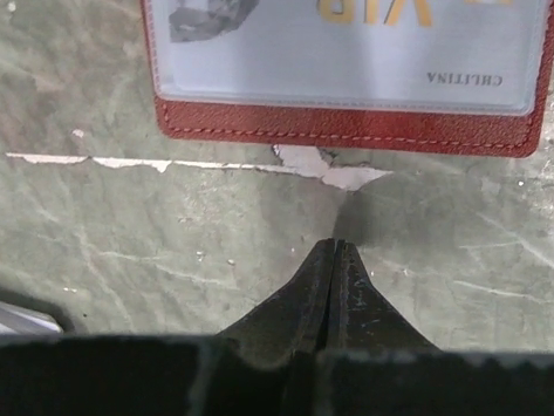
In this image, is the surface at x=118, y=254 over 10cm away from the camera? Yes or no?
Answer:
yes
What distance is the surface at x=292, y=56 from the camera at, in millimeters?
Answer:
123mm
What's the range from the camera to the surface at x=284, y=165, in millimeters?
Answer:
149mm
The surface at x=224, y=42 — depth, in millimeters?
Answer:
125mm
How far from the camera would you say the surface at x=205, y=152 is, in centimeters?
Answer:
15.3cm
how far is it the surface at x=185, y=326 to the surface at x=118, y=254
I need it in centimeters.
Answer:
3.4cm
